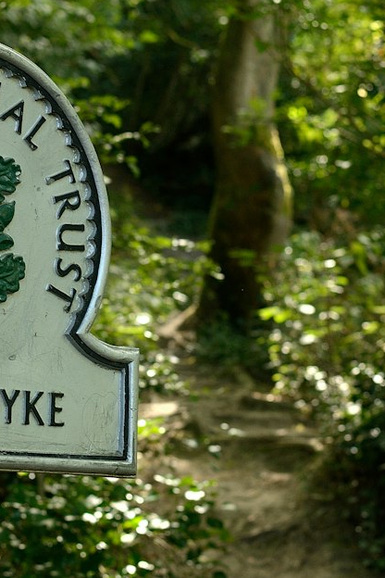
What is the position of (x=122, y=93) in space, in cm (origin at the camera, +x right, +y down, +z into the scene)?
(-111, -308, 2136)

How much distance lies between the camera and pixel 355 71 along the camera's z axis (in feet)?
32.8

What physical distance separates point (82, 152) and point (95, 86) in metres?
17.5

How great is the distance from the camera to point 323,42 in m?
11.4

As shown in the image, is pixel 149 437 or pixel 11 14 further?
pixel 11 14

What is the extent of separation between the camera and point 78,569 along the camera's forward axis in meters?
6.28

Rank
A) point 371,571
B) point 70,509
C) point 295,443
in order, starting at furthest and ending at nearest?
1. point 295,443
2. point 371,571
3. point 70,509

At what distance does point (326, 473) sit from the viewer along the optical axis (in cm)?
1038

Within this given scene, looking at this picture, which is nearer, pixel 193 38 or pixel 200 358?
pixel 200 358

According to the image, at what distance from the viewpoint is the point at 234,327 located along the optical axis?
14.7 metres

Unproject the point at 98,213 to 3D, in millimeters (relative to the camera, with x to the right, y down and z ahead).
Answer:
(-207, -165, 2954)

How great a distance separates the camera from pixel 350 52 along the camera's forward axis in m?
10.7

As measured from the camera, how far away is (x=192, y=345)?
14434 mm

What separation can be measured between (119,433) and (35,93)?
76 cm

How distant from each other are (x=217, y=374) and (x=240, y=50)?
3739 mm

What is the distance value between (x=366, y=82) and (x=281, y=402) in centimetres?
406

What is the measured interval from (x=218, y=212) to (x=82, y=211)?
11.9 meters

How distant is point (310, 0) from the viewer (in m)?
10.3

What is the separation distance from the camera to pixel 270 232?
14.6 meters

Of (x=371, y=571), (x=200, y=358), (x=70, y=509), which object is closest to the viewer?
(x=70, y=509)

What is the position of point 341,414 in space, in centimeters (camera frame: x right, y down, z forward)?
(111, 94, 1010)

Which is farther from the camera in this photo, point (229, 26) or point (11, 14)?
point (229, 26)

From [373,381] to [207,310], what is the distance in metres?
5.32
